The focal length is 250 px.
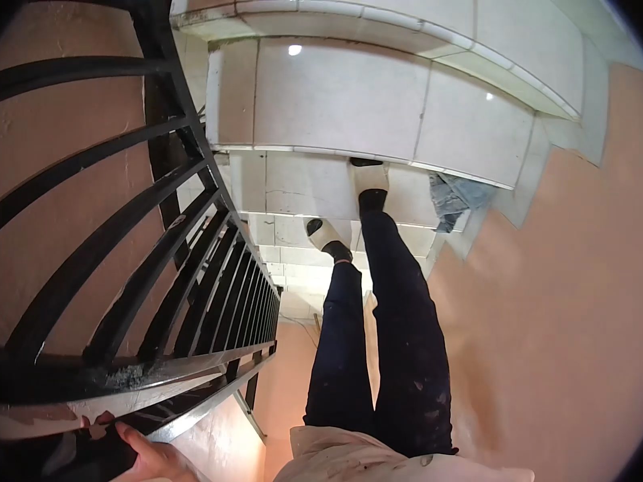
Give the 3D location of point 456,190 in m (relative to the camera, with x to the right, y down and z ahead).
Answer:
(0.466, -0.176, 0.751)

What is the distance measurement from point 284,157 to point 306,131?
23.4cm

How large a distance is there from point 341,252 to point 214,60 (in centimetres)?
92.4

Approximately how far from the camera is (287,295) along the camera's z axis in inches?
106.48

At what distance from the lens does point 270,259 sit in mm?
1478

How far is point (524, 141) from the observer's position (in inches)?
19.84

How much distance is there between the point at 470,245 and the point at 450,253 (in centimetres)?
16.0

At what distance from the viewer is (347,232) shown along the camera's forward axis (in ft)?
3.736

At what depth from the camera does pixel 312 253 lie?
1412 mm

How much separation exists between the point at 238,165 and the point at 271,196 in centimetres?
15.8

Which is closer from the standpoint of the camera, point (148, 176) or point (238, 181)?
point (148, 176)

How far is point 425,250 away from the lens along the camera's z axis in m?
1.200

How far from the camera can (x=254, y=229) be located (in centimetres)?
111.7

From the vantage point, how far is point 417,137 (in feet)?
1.775

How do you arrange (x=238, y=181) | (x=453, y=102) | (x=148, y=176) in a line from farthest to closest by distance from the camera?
(x=238, y=181) → (x=453, y=102) → (x=148, y=176)

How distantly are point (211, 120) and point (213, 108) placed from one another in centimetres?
3.2

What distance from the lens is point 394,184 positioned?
792mm

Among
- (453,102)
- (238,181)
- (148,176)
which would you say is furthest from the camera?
(238,181)

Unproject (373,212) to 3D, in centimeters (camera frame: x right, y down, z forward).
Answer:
(14.5, -7.9, 67.8)

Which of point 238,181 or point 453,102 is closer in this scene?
point 453,102

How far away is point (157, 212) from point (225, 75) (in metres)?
0.348

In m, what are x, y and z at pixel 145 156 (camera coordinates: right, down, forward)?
(-0.283, -0.138, 0.307)
